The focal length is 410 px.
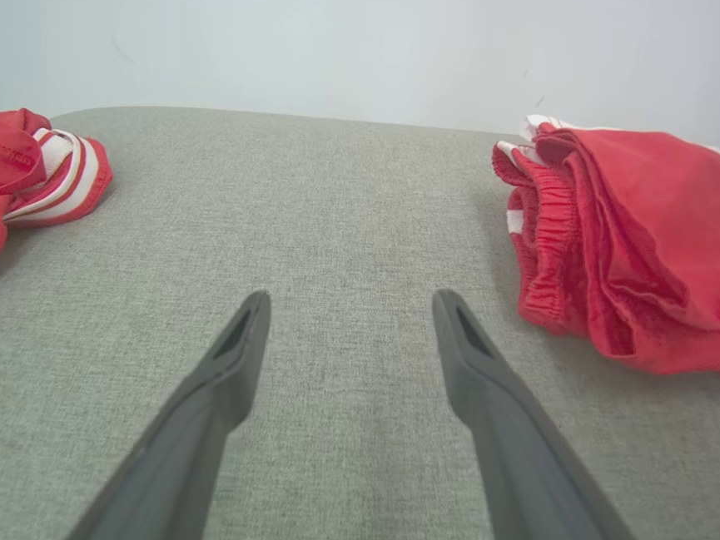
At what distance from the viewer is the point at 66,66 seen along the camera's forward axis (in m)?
0.566

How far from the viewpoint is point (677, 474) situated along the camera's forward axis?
157 mm

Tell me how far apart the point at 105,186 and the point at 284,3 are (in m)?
0.409

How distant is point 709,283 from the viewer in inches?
6.20

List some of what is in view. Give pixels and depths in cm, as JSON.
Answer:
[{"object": "red folded garment", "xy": [653, 249], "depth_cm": 15.7}]

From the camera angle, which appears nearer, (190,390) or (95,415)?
(190,390)

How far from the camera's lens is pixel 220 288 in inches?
8.04

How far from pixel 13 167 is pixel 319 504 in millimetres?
244

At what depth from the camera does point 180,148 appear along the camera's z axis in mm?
327

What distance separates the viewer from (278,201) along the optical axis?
26.8cm

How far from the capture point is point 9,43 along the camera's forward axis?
1.790 ft

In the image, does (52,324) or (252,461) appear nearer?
(252,461)

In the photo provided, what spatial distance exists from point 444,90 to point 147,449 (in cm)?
62.4

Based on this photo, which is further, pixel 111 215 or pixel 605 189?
pixel 111 215

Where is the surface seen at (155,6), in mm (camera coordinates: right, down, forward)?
(-270, -350, 529)

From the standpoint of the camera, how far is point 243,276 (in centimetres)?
21.2

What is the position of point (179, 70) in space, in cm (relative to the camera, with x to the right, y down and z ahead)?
(-25.7, -28.5, 57.3)
